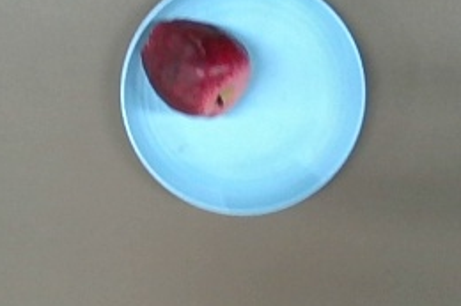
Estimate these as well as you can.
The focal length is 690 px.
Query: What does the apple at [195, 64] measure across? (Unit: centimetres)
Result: 8.2 cm
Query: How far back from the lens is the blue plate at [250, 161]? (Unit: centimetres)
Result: 58.9 cm
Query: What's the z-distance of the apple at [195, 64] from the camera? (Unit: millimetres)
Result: 503 mm
